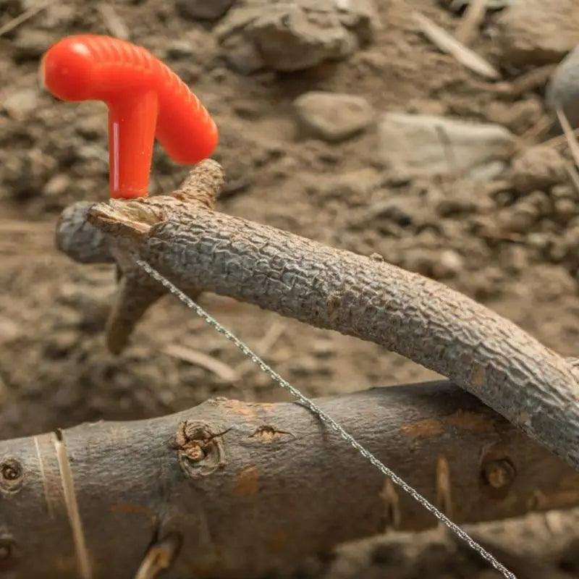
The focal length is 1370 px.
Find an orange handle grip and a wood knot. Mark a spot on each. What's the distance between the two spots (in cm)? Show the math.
Orange handle grip: at (131, 106), depth: about 55.4 cm
Wood knot: at (199, 449), depth: about 56.0 cm
Offset in the image plane: about 14.2 cm
Depth offset = 56.0 - 55.4 = 0.6 cm
Distance = sqrt(offset in the image plane^2 + depth offset^2) = sqrt(14.2^2 + 0.6^2) = 14.2 cm
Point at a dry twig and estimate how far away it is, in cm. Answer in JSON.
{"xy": [454, 48], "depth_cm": 85.6}
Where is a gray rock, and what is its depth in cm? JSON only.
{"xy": [438, 143], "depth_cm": 80.2}
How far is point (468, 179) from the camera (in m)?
0.789
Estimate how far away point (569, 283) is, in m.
0.744
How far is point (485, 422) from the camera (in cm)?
57.3
